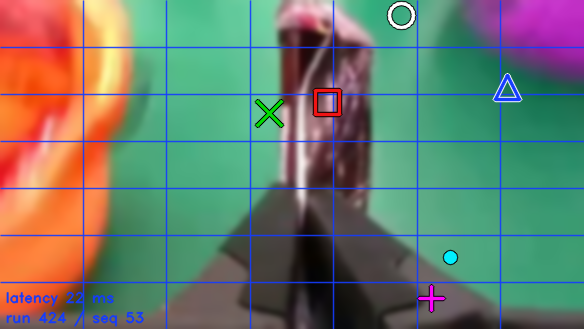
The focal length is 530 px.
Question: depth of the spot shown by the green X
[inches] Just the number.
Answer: 13.5

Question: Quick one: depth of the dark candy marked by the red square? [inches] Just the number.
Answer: 4.6

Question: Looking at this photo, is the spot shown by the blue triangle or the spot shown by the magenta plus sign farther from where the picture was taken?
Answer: spot shown by the blue triangle

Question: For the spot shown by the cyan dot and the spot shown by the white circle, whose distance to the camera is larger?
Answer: spot shown by the white circle

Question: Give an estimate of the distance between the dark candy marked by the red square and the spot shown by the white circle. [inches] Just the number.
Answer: 12.5

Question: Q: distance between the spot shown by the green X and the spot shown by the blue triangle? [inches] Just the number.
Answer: 6.7

